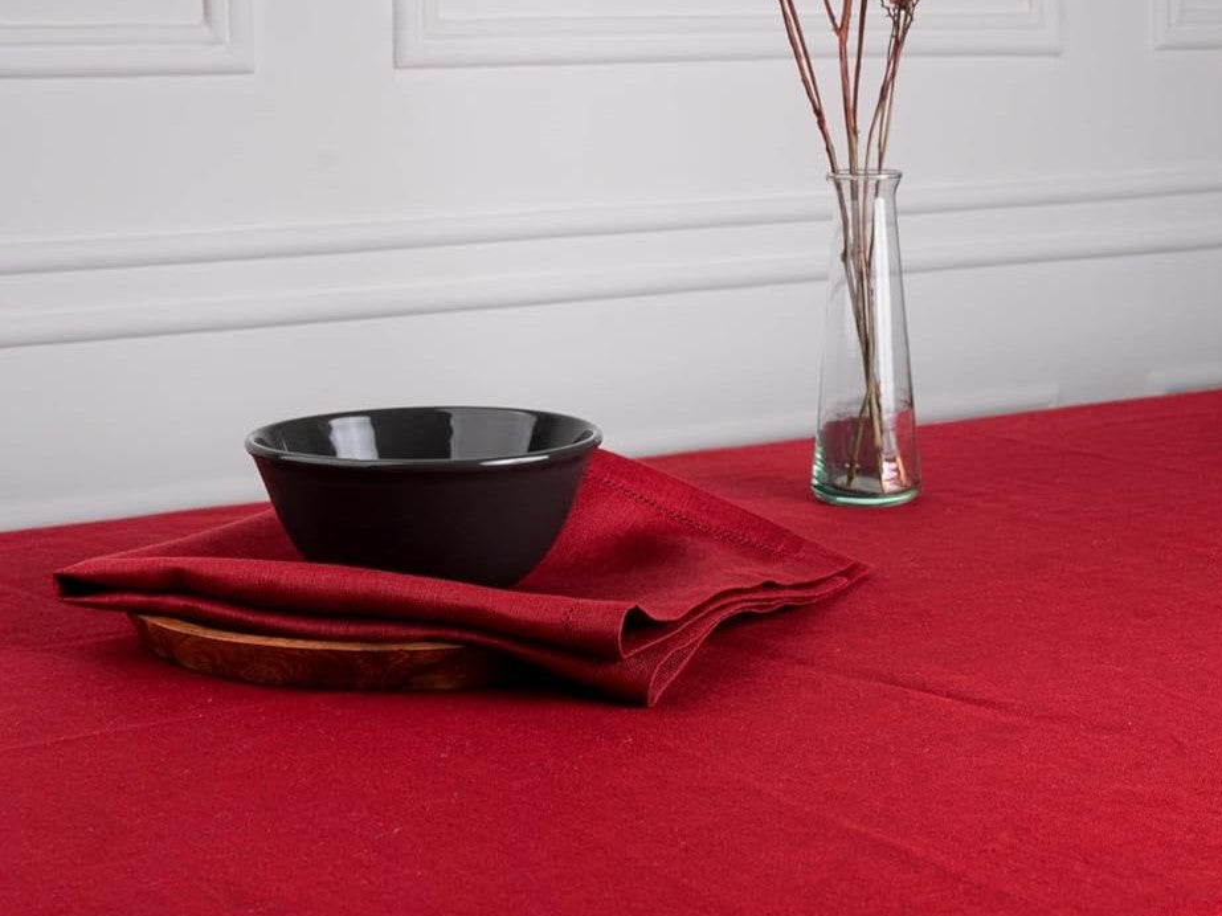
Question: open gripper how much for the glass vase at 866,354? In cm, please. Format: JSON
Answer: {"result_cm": 4.4}

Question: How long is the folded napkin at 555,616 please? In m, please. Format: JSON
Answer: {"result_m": 0.321}

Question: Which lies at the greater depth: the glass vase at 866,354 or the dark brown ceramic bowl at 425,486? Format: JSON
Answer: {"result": "glass vase"}

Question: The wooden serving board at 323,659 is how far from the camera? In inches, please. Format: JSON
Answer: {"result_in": 50.1}

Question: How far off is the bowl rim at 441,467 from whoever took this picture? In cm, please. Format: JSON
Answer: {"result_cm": 129.7}

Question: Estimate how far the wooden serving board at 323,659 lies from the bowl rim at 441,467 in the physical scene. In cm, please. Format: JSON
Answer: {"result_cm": 9.1}

